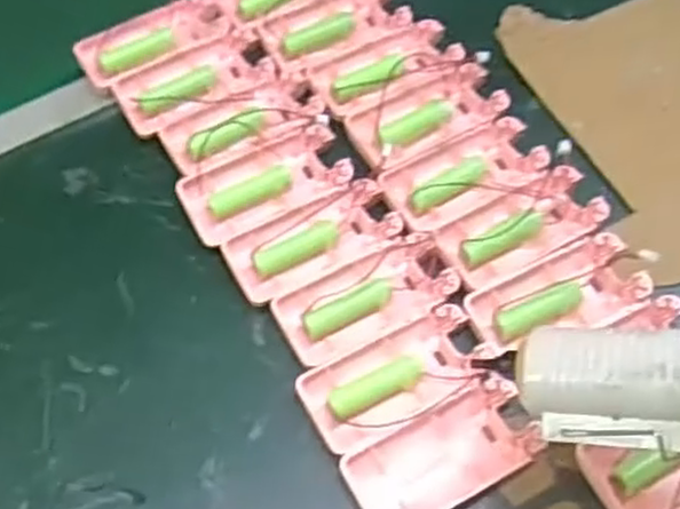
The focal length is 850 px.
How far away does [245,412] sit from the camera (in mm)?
428

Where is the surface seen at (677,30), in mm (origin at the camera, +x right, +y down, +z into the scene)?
(219, -146, 557)

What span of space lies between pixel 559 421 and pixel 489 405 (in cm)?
7.7

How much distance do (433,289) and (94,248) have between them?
0.626 feet

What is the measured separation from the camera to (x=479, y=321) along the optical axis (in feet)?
1.455

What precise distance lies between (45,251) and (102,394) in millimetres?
96

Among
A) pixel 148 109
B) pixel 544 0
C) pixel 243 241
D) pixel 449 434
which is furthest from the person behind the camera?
pixel 544 0

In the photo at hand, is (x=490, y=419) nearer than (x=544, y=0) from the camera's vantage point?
Yes

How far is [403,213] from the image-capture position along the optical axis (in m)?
0.479

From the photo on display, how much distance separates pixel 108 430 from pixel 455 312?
0.613 feet

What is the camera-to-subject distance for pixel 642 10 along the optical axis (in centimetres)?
56.8

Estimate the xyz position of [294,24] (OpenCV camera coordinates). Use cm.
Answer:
(-2.9, -14.8, 54.6)

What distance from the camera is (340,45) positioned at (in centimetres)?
54.3

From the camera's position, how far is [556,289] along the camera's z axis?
0.451m

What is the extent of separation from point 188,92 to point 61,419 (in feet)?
0.697

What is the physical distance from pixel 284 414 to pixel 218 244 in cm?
10.1

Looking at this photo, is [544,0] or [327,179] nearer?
[327,179]

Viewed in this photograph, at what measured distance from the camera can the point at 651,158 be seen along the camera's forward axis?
0.528 meters

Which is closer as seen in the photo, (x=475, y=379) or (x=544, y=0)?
(x=475, y=379)

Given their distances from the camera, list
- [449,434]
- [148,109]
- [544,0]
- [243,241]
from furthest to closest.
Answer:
[544,0] → [148,109] → [243,241] → [449,434]

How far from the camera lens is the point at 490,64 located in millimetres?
540

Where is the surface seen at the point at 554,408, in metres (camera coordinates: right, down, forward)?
(0.088, 0.063, 0.350)

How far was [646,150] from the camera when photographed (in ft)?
1.740
